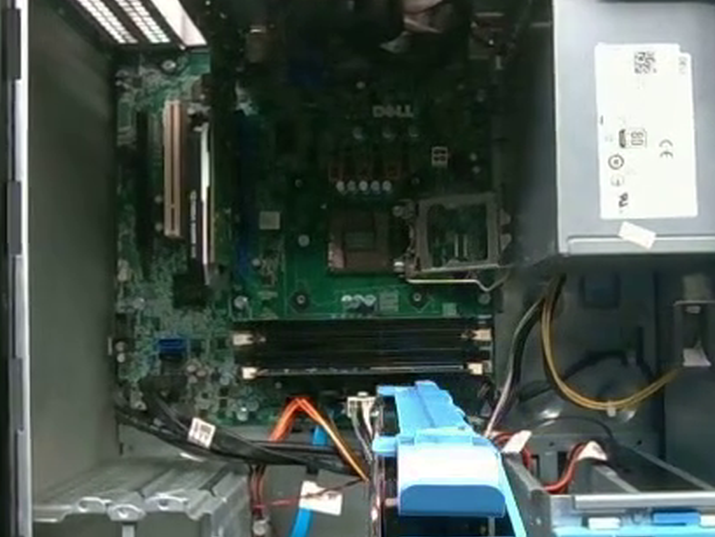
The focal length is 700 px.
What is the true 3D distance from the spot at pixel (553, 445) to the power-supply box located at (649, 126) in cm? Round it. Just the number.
22
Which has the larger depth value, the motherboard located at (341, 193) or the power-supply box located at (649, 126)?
motherboard
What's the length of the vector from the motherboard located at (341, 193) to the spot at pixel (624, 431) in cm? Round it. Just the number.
24
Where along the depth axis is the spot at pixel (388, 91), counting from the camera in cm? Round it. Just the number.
46
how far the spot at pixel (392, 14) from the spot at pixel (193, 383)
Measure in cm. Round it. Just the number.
25
